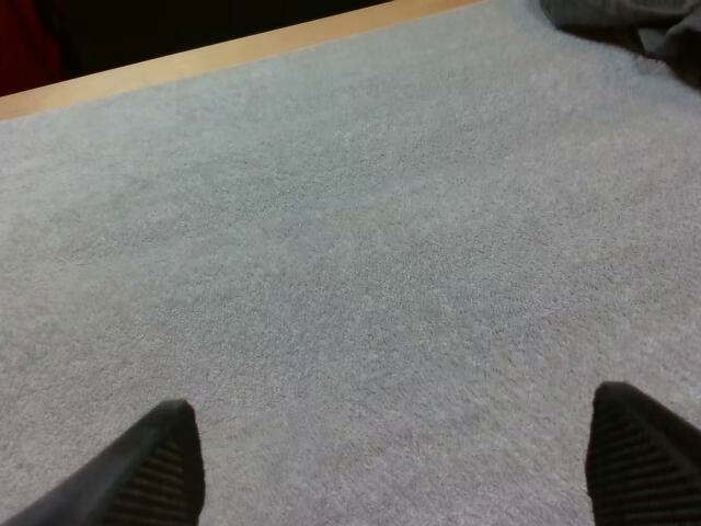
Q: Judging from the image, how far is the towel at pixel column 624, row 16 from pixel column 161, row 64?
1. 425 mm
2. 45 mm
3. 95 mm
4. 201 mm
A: 1. 425 mm
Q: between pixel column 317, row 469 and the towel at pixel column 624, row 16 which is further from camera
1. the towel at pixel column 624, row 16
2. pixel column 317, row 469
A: 1. the towel at pixel column 624, row 16
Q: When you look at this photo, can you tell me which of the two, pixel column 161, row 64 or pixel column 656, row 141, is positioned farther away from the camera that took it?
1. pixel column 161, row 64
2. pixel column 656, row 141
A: 1. pixel column 161, row 64
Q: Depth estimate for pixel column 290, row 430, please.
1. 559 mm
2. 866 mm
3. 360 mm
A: 3. 360 mm
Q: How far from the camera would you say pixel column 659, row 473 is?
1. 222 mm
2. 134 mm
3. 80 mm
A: 3. 80 mm
